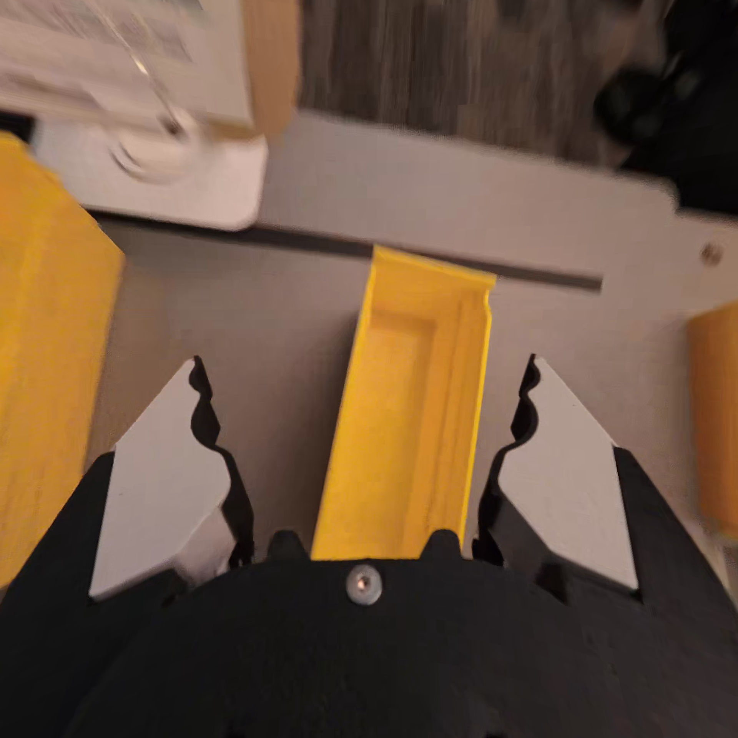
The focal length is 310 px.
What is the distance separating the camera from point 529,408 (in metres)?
0.094

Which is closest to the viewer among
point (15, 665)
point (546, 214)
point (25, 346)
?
point (15, 665)

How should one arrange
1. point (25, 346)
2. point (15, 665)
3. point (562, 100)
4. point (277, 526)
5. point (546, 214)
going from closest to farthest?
point (15, 665), point (25, 346), point (277, 526), point (546, 214), point (562, 100)

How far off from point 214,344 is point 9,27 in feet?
0.739

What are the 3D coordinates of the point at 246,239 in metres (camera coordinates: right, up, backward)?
(-0.135, 0.142, -0.341)

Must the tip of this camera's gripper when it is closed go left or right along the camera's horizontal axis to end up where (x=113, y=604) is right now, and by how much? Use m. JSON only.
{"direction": "left", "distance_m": 0.041}

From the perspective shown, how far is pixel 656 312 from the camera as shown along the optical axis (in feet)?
1.321

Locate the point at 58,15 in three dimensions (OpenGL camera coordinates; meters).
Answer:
(-0.170, 0.194, -0.169)

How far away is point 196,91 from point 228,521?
0.256 meters

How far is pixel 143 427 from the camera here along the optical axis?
86 millimetres

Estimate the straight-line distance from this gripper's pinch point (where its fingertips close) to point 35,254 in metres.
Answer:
0.251

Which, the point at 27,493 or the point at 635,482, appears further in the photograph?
the point at 27,493

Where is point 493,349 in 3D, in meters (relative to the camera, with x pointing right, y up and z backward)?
(0.146, 0.023, -0.363)

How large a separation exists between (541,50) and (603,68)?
0.304 metres

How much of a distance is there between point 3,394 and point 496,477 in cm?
30.3

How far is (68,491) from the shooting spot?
0.269 m

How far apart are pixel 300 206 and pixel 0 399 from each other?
11.96 inches

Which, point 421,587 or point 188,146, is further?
point 188,146

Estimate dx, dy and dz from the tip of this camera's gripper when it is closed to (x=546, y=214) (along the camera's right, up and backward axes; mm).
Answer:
(232, 187, -248)

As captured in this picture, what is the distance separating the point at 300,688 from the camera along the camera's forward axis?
0.132 ft

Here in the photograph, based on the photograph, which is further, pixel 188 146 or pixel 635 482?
pixel 188 146

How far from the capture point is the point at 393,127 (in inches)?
47.80

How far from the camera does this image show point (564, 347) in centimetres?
37.6

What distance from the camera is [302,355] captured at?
13.02 inches

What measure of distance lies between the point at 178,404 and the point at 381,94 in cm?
158.8

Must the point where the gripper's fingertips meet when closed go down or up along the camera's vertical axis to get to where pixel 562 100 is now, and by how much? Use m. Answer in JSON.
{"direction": "up", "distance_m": 1.152}

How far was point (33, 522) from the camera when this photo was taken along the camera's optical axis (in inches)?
9.32
